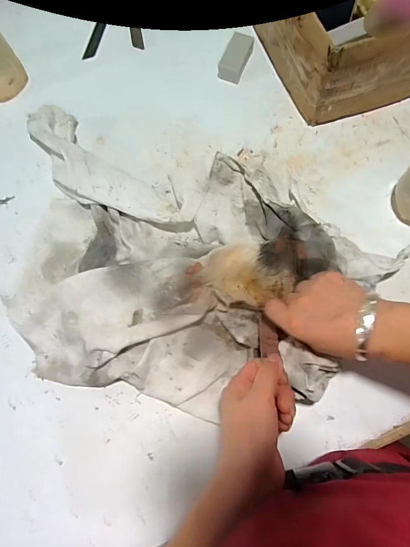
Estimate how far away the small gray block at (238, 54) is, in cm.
52.4
